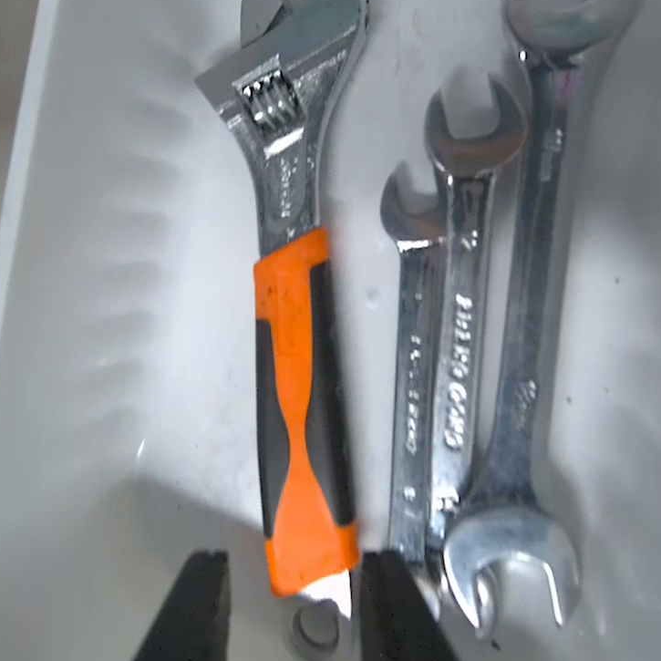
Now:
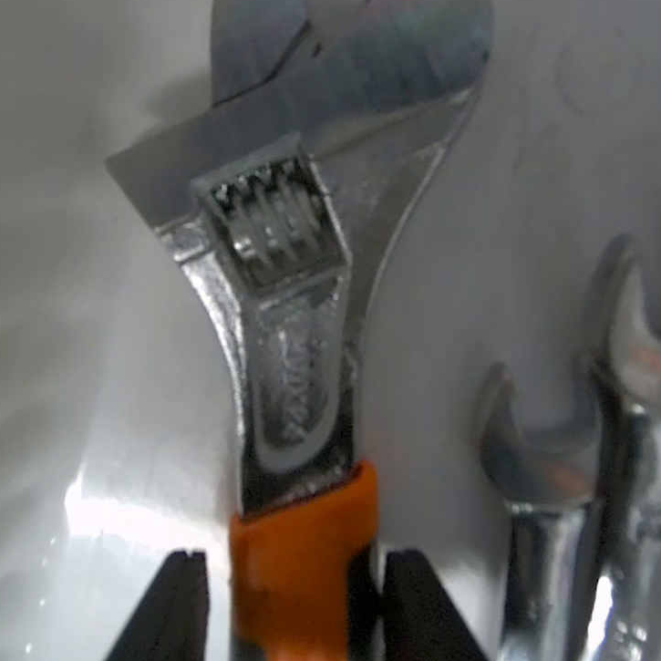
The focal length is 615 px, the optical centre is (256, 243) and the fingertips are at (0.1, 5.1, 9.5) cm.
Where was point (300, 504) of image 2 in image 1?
[286, 244]
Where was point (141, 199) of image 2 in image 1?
[210, 95]
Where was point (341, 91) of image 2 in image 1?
[300, 35]
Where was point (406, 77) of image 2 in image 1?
[329, 25]
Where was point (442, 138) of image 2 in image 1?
[346, 51]
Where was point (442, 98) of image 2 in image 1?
[345, 32]
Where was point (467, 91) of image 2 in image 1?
[354, 27]
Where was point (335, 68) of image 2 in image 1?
[296, 25]
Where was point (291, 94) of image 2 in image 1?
[276, 38]
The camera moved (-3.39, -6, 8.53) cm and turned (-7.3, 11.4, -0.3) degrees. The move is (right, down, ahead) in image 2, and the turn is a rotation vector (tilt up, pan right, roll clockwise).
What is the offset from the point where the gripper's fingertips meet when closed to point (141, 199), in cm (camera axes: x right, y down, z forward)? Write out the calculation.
Same point in image 1: (210, 95)
Lens distortion: small, but non-square pixels can throw off triangulation
Depth by eye ≈ 8.4 cm
Right of the camera = (x - centre x) · depth / focal length = (141 - 256) · 8.4 / 615 = -1.6 cm
Down from the camera = (y - centre y) · depth / focal length = (199 - 243) · 8.4 / 615 = -0.6 cm
From the fingertips = (right, down, depth) - fingertips = (-1.6, -0.6, 8.4) - (0.1, 5.1, 9.5) = (-1.7, -5.7, -1.1) cm
If I closed now, would that point be between the fingertips? no
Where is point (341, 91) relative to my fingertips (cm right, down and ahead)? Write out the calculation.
Same point in image 1: (300, 35)
Lens distortion: small
With the camera's turn undone = (300, 35) rotated by (7.3, -11.4, 0.3) degrees = (177, -59)
Shift in x = 177 - 341 = -164 px
Pixels from centre = 177 - 256 = -79 px
Depth = (focal length · move right - pixels from centre · move ahead) / shift = (615 · (-3.39) - (-79) · 8.53) / (-164) = (-2084.85 - (-673.87)) / (-164) = -1410.98 / (-164) = 8.6 cm
Right of the camera = (x - centre x) · depth / focal length = (341 - 256) · 8.6 / 615 = 1.2 cm
Down from the camera = (y - centre y) · depth / focal length = (91 - 243) · 8.6 / 615 = -2.1 cm
From the fingertips = (right, down, depth) - fingertips = (1.2, -2.1, 8.6) - (0.1, 5.1, 9.5) = (1.1, -7.2, -0.9) cm
If I closed now, would that point be between the fingertips? no
